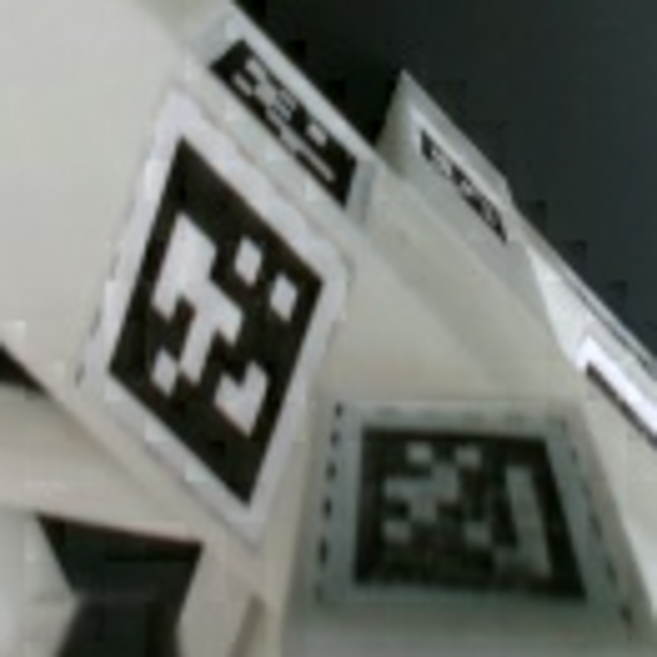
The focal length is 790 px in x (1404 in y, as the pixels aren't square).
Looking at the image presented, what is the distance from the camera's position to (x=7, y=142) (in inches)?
3.82

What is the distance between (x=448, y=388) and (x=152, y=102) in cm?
4.0

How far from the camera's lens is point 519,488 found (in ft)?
0.239

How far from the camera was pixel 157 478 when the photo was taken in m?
0.102

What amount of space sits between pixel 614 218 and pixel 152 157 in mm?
133

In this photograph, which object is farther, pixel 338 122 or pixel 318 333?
pixel 338 122

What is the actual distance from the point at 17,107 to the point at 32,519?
4.6 centimetres

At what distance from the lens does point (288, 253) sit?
3.78 inches

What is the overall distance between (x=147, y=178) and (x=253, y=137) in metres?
0.013

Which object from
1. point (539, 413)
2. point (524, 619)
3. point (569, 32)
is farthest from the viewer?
point (569, 32)

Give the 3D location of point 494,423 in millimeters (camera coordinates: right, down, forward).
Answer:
(17, 6, 80)

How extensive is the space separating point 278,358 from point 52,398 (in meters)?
0.042

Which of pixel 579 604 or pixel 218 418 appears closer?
pixel 579 604

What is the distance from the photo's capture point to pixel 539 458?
0.076 m

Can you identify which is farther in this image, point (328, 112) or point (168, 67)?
point (328, 112)

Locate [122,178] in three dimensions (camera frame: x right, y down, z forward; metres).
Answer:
(-0.024, -0.010, 0.096)

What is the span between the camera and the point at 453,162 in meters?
0.163

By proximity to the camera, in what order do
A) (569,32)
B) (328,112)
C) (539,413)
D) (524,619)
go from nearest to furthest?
(524,619)
(539,413)
(328,112)
(569,32)

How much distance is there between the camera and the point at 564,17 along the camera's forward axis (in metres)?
0.185

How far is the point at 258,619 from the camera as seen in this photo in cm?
10.9

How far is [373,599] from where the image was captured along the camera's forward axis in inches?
2.45

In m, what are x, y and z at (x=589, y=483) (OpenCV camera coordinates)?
(0.024, 0.008, 0.073)
